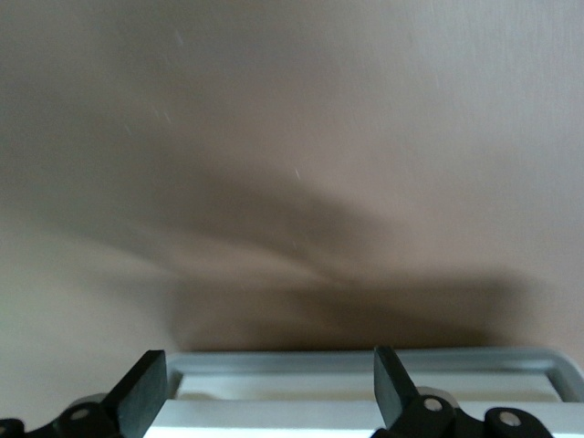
- deeper object, pixel (351, 367) vs pixel (510, 422): Pixel (351, 367)
- deeper object, pixel (84, 179) vs pixel (485, 338): Pixel (485, 338)
- deeper object, pixel (239, 50) vs pixel (77, 299): Pixel (77, 299)
- pixel (178, 306) range from camera: 24 centimetres
- true distance pixel (178, 306) to pixel (485, 338): 20 centimetres
